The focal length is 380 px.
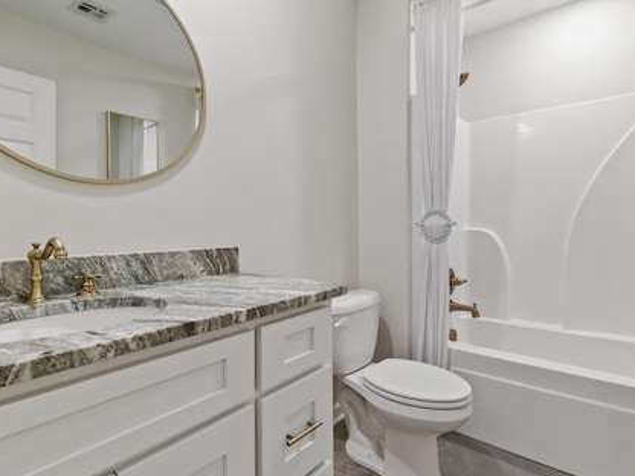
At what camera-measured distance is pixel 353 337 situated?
5.84 ft

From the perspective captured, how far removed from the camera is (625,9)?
2038mm

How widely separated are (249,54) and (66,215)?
3.12 ft

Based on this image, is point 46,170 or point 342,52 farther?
point 342,52

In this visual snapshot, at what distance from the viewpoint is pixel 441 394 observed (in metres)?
1.50

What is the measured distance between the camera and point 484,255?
8.45 feet

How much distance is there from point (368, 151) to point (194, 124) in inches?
43.3

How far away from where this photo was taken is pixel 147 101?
1.28 m

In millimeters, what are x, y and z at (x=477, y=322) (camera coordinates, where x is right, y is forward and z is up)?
(1098, 2517, -575)

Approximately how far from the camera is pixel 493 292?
252 cm

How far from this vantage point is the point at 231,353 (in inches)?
32.4

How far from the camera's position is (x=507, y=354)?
5.92ft

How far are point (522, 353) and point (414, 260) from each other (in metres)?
1.04

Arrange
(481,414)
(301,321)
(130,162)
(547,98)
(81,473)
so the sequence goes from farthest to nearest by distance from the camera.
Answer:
(547,98), (481,414), (130,162), (301,321), (81,473)

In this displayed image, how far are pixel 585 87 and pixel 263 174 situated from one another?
2.07m

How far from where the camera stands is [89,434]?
24.0 inches

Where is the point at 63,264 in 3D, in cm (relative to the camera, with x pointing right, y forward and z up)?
(-68, 106, -7)

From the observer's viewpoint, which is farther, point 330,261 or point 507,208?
point 507,208

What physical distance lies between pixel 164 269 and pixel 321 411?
0.68 metres

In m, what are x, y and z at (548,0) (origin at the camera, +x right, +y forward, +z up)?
(1.42, 2.18, 1.45)

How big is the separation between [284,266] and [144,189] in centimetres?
72

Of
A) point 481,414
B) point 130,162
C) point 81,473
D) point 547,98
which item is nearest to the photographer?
point 81,473

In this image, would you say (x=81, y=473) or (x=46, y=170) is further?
(x=46, y=170)
